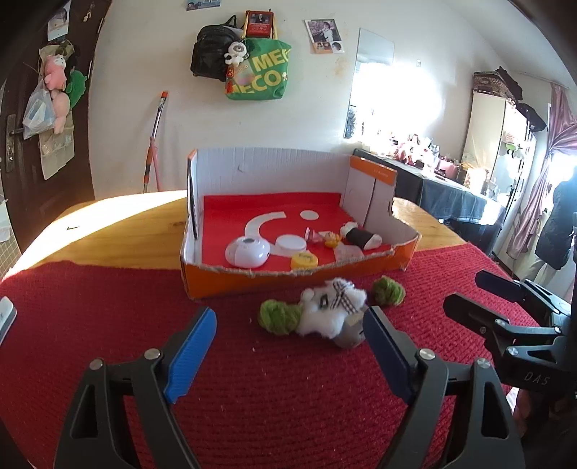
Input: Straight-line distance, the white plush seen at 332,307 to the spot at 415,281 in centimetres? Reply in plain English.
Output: It's about 16.2 cm.
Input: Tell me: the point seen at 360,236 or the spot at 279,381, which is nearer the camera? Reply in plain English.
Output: It looks like the spot at 279,381 is nearer.
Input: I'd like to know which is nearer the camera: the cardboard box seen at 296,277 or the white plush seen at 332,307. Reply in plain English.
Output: The white plush is closest.
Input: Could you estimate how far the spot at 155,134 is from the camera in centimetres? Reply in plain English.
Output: About 101.9 cm.
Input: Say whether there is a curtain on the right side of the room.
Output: Yes, there is
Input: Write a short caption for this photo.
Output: Open box and small items on a table
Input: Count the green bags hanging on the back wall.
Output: One
